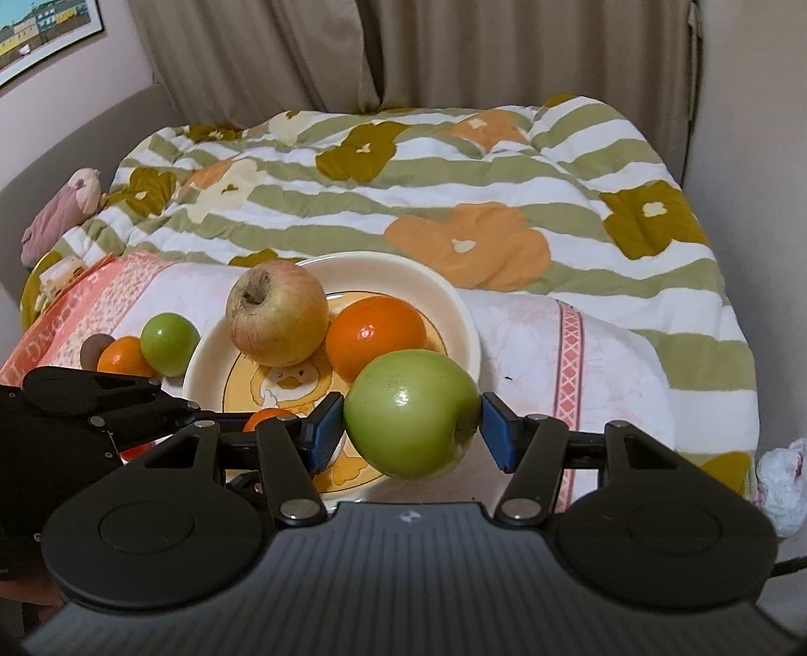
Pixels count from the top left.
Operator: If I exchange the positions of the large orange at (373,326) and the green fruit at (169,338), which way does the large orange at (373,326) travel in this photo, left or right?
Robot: Left.
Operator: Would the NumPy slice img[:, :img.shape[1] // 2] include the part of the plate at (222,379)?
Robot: Yes.
